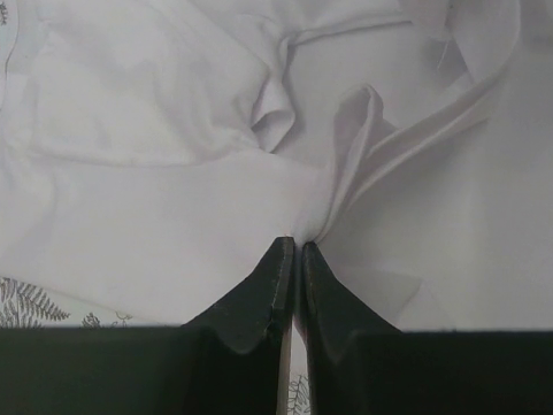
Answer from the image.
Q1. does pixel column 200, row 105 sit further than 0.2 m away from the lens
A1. Yes.

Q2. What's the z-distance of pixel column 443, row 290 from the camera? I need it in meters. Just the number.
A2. 0.188

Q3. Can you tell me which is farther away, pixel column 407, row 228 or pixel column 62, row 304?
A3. pixel column 62, row 304

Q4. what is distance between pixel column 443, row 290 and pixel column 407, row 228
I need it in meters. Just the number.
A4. 0.030

